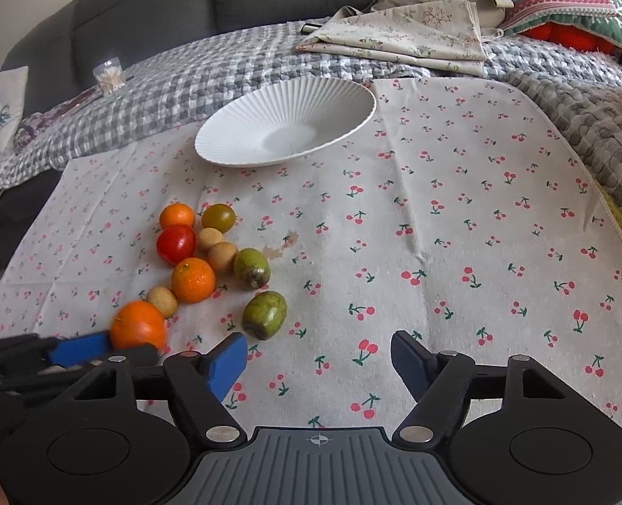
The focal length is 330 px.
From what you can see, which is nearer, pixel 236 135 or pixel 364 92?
pixel 364 92

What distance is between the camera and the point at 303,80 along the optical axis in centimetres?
42.5

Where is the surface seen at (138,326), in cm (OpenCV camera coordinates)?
(-10.9, 4.6, 18.5)

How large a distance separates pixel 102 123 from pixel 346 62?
1.505ft

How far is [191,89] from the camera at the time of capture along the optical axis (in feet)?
1.587

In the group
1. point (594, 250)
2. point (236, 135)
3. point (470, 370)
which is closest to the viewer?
point (470, 370)

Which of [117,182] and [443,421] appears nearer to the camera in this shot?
[443,421]

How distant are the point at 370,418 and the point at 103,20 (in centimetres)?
135.3

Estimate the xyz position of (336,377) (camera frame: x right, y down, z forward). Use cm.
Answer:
(1.6, 7.8, 19.5)

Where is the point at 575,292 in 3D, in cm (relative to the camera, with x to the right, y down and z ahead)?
(19.3, 2.8, 18.3)

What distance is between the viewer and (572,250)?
0.204 metres

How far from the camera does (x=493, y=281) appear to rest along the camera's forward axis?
212 millimetres

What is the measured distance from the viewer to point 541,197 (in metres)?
0.248

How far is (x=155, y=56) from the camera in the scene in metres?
0.791

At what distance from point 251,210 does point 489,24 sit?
57.5 cm

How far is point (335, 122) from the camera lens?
0.374m

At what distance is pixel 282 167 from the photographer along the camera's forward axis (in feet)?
1.189

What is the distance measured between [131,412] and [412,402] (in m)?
0.162

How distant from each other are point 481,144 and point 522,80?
0.566 ft

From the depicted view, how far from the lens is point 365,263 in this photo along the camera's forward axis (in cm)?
24.8

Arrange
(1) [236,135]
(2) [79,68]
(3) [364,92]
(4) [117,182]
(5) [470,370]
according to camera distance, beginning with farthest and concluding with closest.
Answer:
(2) [79,68]
(4) [117,182]
(1) [236,135]
(3) [364,92]
(5) [470,370]

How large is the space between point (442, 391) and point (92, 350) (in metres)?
0.214

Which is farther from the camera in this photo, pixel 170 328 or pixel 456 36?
pixel 456 36
